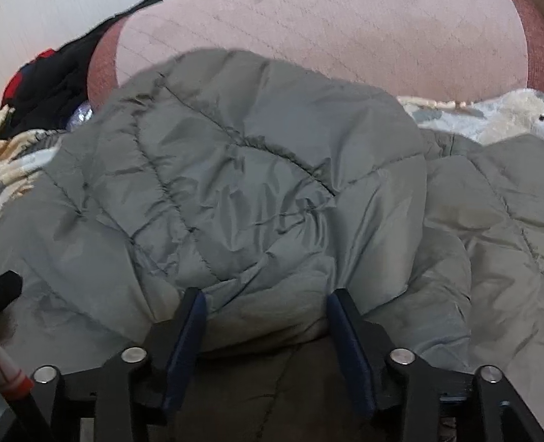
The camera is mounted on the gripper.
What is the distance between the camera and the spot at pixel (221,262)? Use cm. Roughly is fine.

Looks like 12 centimetres.

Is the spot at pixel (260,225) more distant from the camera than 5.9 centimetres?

Yes.

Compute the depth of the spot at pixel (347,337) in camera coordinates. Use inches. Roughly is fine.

It's roughly 4 inches from the lens.

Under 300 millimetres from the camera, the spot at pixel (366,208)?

Yes.

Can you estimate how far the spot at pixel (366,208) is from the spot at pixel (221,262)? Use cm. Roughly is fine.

Somewhere around 6 centimetres.

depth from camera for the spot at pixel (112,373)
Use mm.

Approximately 64 millimetres.

